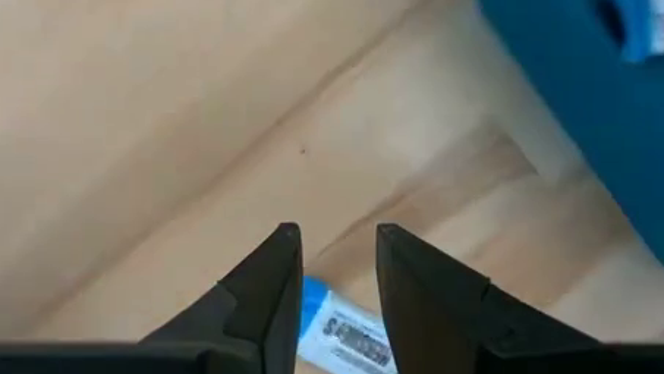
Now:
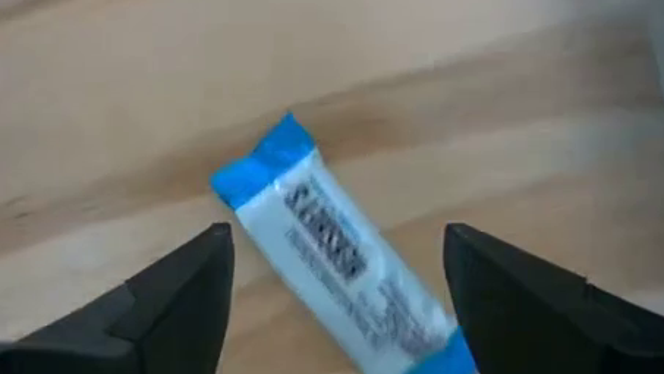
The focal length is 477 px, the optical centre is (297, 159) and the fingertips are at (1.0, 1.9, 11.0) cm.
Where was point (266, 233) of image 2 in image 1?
[319, 357]
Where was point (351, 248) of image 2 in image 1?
[377, 343]
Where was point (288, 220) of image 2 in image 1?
[330, 343]
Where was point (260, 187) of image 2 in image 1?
[305, 328]
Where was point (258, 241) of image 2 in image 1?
[316, 363]
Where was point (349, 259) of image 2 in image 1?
[379, 350]
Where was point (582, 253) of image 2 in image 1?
[516, 284]
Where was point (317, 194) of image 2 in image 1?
[342, 319]
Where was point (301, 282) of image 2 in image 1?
out of view
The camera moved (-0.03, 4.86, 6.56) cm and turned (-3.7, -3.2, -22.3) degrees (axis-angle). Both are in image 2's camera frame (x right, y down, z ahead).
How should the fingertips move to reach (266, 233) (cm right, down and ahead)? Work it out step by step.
In image 1: (319, 357)
Lens distortion: small
With the camera's turn undone = (319, 357) rotated by (3.7, 3.2, 22.3) degrees = (275, 321)
Parallax in y = 321 - 233 = 88 px
Pixels from centre = 321 - 159 = 162 px
Depth = (focal length * move down - pixels from centre * move ahead) / parallax = (477 * 4.86 - 162 * 6.56) / 88 = (2318.22 - 1062.72) / 88 = 1255.5 / 88 = 14.3 cm
Right of the camera = (x - centre x) * depth / focal length = (266 - 297) * 14.3 / 477 = -0.9 cm
Down from the camera = (y - centre y) * depth / focal length = (233 - 159) * 14.3 / 477 = 2.2 cm
Offset = (right, down, depth) - fingertips = (-0.9, 2.2, 14.3) - (1.0, 1.9, 11.0) = (-1.9, 0.3, 3.3) cm
Would closing now pinch that exact spot? no
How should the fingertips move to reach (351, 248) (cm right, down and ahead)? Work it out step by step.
In image 1: (377, 343)
Lens distortion: small
With the camera's turn undone = (377, 343) rotated by (3.7, 3.2, 22.3) degrees = (333, 331)
Parallax in y = 331 - 248 = 83 px
Pixels from centre = 331 - 159 = 172 px
Depth = (focal length * move down - pixels from centre * move ahead) / parallax = (477 * 4.86 - 172 * 6.56) / 83 = (2318.22 - 1128.32) / 83 = 1189.9 / 83 = 14.3 cm
Right of the camera = (x - centre x) * depth / focal length = (351 - 297) * 14.3 / 477 = 1.6 cm
Down from the camera = (y - centre y) * depth / focal length = (248 - 159) * 14.3 / 477 = 2.7 cm
Offset = (right, down, depth) - fingertips = (1.6, 2.7, 14.3) - (1.0, 1.9, 11.0) = (0.6, 0.8, 3.3) cm
Would closing now pinch that exact spot? no
